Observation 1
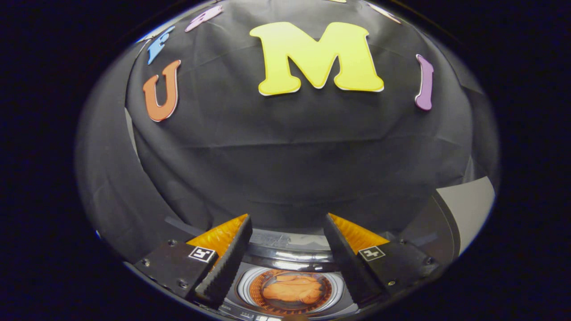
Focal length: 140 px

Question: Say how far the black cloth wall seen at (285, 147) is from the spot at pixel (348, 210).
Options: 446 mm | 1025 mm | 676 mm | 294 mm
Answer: 446 mm

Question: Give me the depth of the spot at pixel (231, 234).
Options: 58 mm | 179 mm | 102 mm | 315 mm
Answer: 102 mm

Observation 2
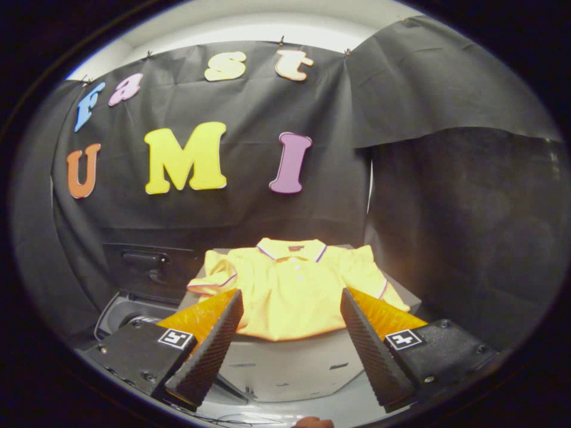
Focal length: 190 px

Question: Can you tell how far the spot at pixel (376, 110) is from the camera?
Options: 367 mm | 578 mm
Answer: 578 mm

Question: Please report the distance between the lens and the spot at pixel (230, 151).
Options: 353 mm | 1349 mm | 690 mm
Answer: 690 mm

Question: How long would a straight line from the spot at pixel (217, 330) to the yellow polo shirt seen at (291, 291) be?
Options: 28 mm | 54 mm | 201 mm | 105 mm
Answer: 201 mm

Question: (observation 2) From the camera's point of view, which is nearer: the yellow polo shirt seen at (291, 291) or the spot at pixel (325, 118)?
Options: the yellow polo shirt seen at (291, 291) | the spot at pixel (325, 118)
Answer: the yellow polo shirt seen at (291, 291)

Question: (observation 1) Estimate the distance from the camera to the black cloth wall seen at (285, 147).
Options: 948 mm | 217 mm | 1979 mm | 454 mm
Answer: 454 mm

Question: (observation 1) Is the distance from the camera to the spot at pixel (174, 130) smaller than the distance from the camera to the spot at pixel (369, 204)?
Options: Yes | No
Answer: Yes

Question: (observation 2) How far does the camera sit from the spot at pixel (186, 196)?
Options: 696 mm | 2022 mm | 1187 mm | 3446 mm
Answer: 696 mm

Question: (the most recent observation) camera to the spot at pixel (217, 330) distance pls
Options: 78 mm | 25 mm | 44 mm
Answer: 78 mm

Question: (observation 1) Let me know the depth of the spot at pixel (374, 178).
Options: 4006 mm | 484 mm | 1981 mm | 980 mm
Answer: 484 mm

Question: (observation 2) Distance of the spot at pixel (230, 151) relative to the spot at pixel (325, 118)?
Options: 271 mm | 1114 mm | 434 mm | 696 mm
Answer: 434 mm

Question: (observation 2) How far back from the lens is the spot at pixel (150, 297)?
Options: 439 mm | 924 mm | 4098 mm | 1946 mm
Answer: 439 mm

